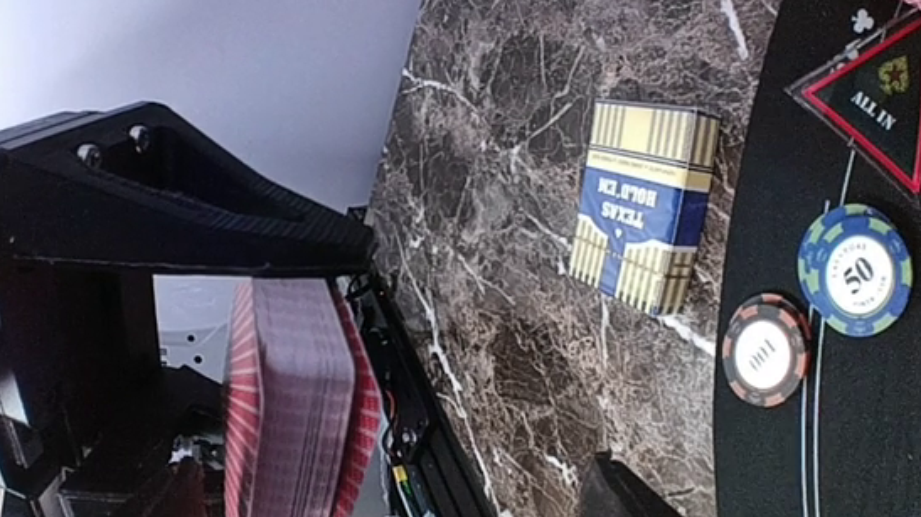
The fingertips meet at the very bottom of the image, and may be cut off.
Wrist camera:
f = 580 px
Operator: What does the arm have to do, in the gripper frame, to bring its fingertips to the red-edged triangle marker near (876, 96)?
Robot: It's 16.3cm to the right, 5.7cm up and 8.5cm forward.
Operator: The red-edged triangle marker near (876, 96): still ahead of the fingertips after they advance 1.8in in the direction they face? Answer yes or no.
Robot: Yes
